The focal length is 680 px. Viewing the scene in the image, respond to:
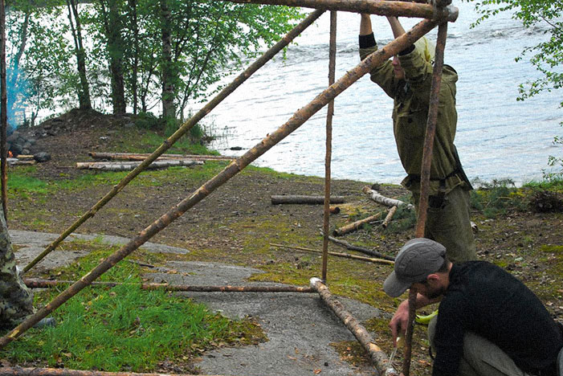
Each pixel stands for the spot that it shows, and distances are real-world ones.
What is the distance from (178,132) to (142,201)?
624 cm

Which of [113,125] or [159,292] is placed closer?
[159,292]

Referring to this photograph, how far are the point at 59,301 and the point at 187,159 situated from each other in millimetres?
11295

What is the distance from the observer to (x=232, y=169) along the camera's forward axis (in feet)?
11.4

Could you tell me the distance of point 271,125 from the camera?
22323mm

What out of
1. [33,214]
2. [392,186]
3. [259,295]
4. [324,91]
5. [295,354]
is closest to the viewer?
[324,91]

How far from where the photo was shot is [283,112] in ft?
80.5

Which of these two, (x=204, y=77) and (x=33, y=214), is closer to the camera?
(x=33, y=214)

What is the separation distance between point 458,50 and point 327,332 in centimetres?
2911

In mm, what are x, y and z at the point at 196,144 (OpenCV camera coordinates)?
(-2177, -1120, 17312)

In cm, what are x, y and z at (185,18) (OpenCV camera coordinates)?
(-242, -427, 1700)

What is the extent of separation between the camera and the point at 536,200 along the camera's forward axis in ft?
30.9

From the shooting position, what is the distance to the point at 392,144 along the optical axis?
61.5 ft

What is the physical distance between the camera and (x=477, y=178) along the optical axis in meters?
13.0

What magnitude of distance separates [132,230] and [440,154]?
564 cm

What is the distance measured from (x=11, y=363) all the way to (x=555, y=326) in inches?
124

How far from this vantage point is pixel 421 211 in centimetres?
390

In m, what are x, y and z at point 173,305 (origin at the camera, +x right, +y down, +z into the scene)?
(-0.80, 0.86, 4.98)

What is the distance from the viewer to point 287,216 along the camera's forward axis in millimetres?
10386

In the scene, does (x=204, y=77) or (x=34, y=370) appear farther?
(x=204, y=77)

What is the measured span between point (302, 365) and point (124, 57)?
14.4 meters

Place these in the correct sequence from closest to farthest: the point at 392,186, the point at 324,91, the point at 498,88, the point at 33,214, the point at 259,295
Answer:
the point at 324,91 < the point at 259,295 < the point at 33,214 < the point at 392,186 < the point at 498,88

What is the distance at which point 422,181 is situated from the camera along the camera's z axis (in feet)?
12.8
